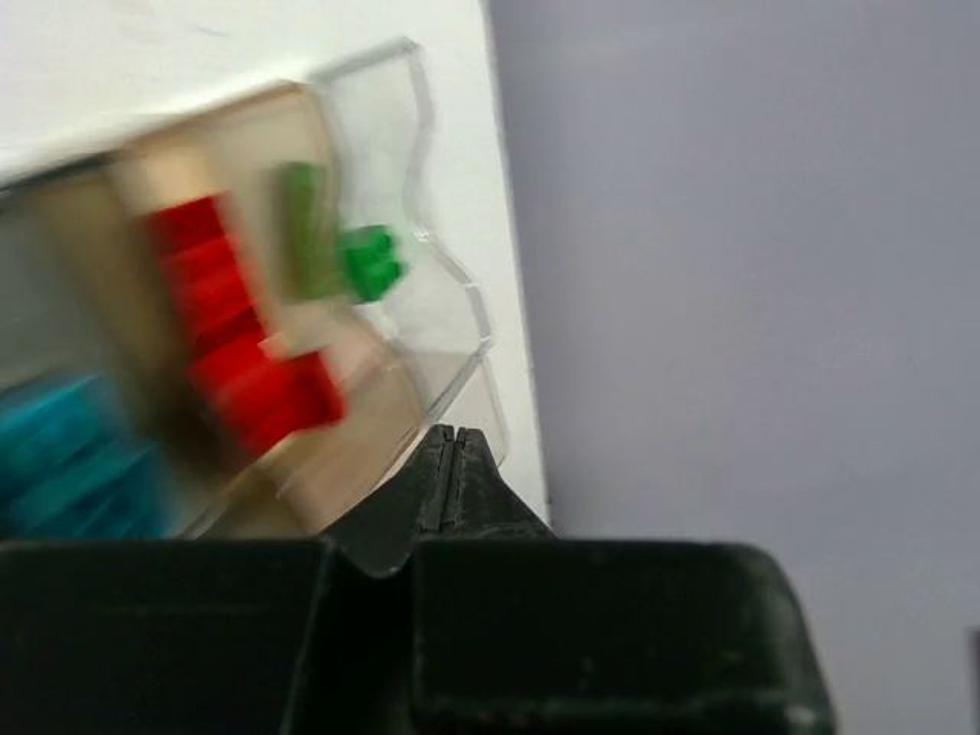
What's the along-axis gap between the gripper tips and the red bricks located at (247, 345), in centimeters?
Estimated 7.6 cm.
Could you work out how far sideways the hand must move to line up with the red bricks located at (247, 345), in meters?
Roughly 0.086 m to the left.
